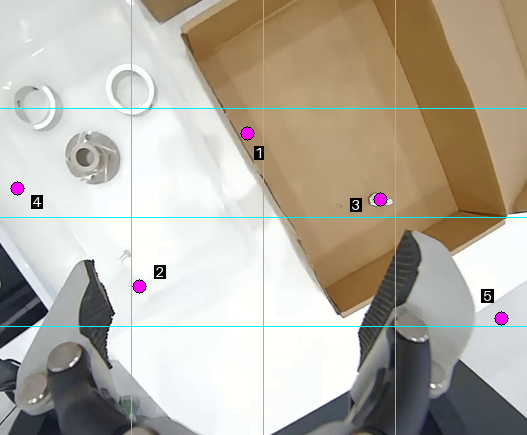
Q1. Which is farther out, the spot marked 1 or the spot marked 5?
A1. In terms of distance to the camera, between the spot marked 1 and the spot marked 5 the larger belongs to the spot marked 5.

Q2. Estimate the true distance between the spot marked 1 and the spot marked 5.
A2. Straight-line distance, the spot marked 1 to the spot marked 5: 1.55 m.

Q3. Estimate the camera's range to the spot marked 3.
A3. The distance between the lens and the spot marked 3 is 0.37 m.

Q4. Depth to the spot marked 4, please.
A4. Judging by eye, the spot marked 4 is 0.33 m from the camera.

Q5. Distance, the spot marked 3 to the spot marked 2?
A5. From the spot marked 3 to the spot marked 2 it is 0.31 m.

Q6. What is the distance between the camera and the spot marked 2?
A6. In camera coordinates, the spot marked 2 has a depth of 0.37 m.

